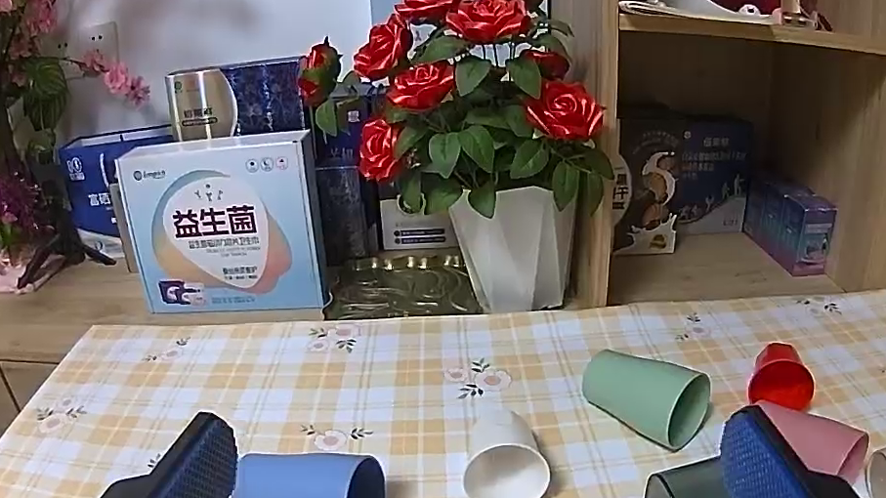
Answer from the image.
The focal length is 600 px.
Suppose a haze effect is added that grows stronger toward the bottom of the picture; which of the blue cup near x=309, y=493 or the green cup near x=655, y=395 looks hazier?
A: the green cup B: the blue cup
B
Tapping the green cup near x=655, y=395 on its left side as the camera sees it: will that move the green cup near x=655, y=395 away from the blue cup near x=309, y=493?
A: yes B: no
A
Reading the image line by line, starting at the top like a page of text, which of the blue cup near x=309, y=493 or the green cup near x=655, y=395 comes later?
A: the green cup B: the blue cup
B
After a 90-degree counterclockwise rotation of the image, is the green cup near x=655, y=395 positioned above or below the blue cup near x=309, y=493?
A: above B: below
A
